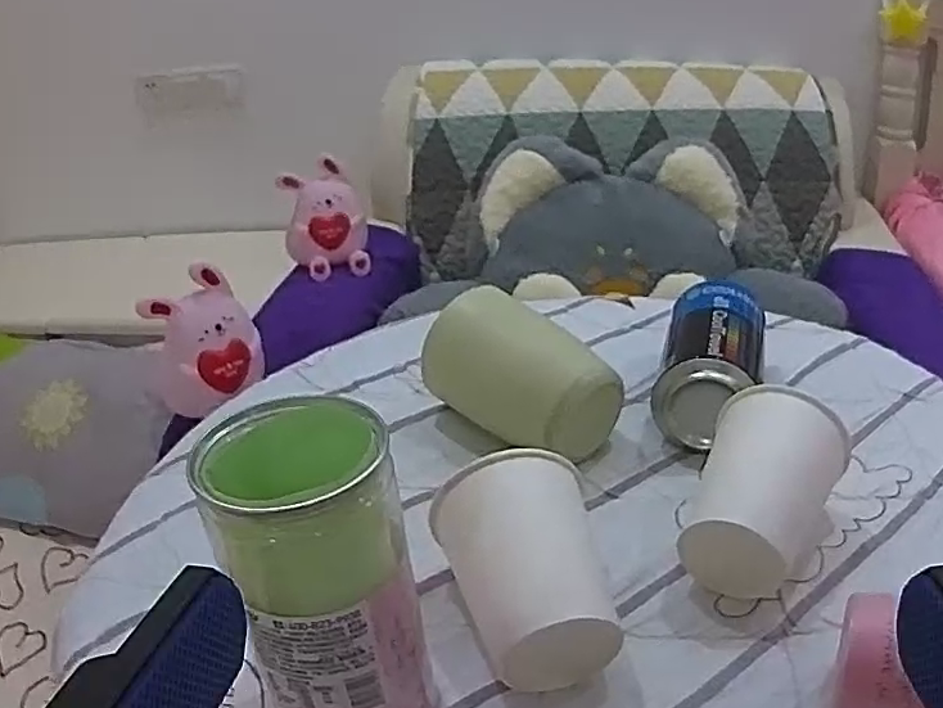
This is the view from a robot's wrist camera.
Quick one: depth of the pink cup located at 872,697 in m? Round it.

0.26

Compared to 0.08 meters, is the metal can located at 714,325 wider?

No

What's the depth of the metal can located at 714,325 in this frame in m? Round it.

0.47

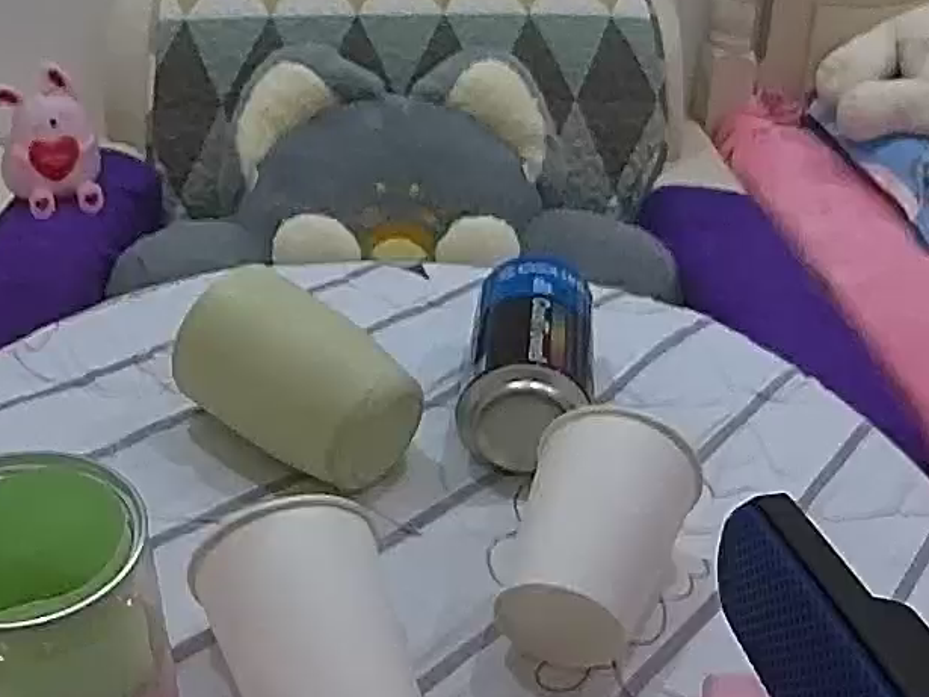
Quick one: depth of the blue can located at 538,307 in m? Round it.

0.45

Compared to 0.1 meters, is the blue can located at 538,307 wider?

No

